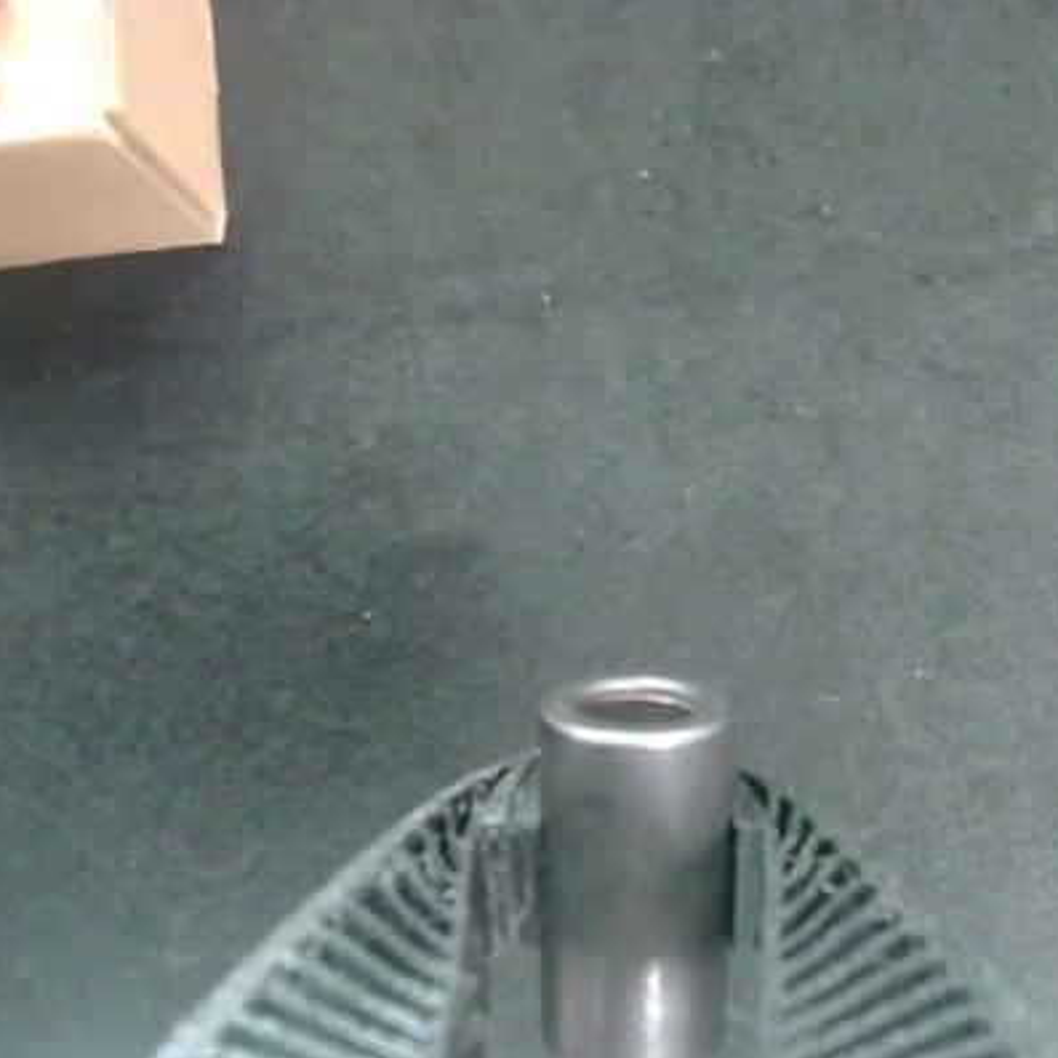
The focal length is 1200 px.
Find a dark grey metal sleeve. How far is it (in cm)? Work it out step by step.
Pixel: (635, 910)
Edges: (542, 880), (731, 880)
Apparent size = 731 - 542 = 189 px
Actual size ≈ 1.9 cm
Depth = focal length × actual size / apparent size = 1200 × 1.9 / 189 = 12.1 cm
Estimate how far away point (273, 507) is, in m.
0.208
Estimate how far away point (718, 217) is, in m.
0.211
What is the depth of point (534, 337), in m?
0.210
